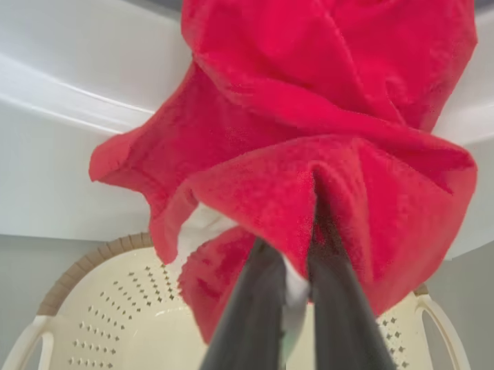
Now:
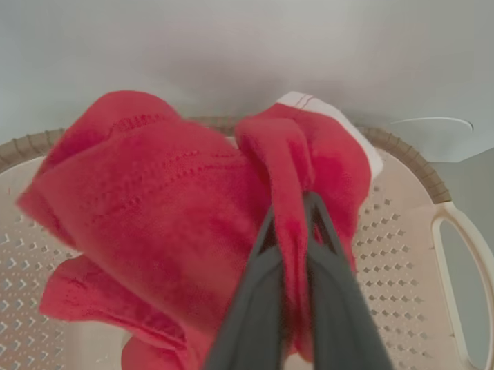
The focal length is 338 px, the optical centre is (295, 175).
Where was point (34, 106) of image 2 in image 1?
[132, 212]
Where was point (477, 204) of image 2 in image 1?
[479, 299]
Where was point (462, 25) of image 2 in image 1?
hidden
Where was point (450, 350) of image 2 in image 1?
out of view
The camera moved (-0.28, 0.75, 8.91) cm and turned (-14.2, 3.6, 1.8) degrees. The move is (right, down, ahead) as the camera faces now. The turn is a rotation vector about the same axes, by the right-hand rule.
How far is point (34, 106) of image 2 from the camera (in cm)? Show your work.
Same point in image 1: (132, 212)
Lens distortion: small
With the camera's turn undone = (132, 212) rotated by (14.2, -3.6, -1.8) degrees = (105, 133)
Parallax in x = 105 - 34 = 71 px
Pixels from centre = 105 - 295 = -190 px
Depth = (focal length * move right - pixels from centre * move ahead) / parallax = (338 * (-0.28) - (-190) * 8.91) / 71 = (-94.64 - (-1692.9)) / 71 = 1598.26 / 71 = 22.5 cm
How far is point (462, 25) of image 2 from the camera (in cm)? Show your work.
Same point in image 1: hidden, so can't triangulate
Estimated depth: about 16.2 cm
